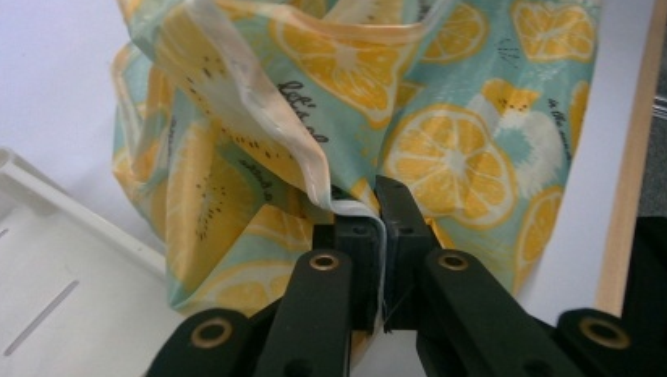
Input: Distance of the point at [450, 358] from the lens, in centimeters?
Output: approx. 6.6cm
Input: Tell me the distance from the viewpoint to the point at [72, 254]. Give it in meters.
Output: approx. 0.165m
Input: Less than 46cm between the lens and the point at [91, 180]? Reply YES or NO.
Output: YES
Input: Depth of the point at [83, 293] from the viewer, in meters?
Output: approx. 0.154m
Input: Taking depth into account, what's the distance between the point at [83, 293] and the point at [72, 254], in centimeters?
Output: approx. 2.2cm
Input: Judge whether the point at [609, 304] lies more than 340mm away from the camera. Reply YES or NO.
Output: NO
